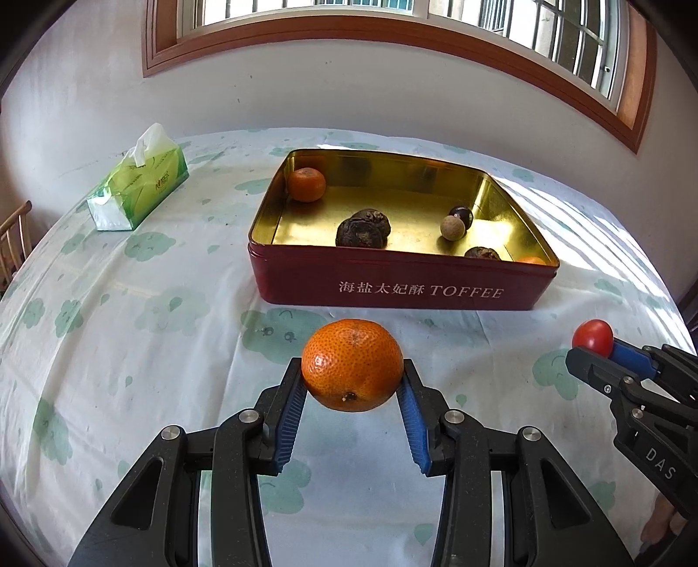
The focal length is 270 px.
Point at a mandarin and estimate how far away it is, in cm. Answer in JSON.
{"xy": [352, 365], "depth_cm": 9.5}
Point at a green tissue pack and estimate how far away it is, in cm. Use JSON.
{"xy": [151, 170], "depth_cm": 24.4}
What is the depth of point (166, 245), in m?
0.220
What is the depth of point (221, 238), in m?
0.228
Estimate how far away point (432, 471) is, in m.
0.063
